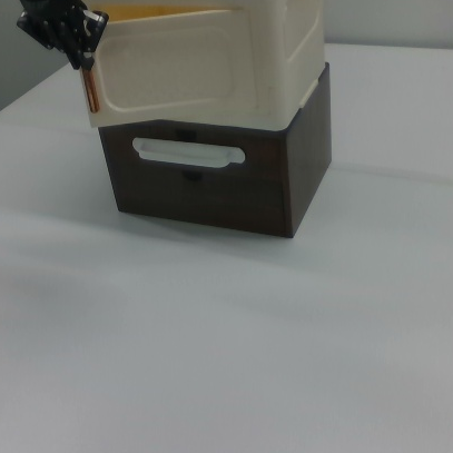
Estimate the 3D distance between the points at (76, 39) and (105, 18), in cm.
5.2
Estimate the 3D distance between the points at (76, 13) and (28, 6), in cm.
6.3
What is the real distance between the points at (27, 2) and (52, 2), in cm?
3.3
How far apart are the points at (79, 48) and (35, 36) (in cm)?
6.5
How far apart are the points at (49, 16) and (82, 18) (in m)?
0.05
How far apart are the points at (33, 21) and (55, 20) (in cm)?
4.2
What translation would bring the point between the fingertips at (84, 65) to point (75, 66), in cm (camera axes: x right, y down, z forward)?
-1.1, 0.4, -1.1
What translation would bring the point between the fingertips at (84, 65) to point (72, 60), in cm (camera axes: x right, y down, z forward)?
-1.3, -0.3, -2.0
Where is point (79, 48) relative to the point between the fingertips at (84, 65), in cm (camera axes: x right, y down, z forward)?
0.3, -1.4, -5.2
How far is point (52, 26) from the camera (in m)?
0.92
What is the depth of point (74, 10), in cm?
88.4
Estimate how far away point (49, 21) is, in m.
0.91
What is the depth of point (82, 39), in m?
0.95
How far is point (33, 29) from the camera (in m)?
0.94
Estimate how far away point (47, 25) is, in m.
0.91
